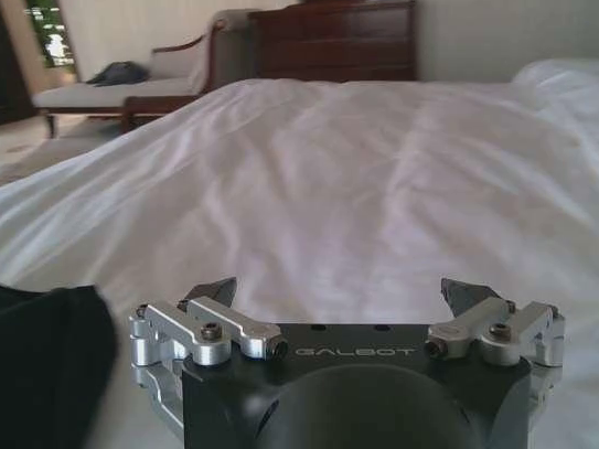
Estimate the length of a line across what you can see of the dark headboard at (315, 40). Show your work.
Actual size ≈ 109.1 cm
Opposite edges: (256, 41), (414, 39)
Apparent size = √((414 - 256)² + (41 - 39)²) = 158 px
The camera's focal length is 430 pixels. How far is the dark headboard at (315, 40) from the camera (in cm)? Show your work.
Depth = focal length × actual size / apparent size = 430 × 109.1 / 158 = 296.9 cm
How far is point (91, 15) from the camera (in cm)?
385.4
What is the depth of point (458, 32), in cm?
309.1
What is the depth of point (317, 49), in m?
2.96
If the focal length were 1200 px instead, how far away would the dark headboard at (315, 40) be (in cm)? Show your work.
Depth = focal length × actual size / apparent size = 1200 × 109.1 / 158 = 828.6 cm
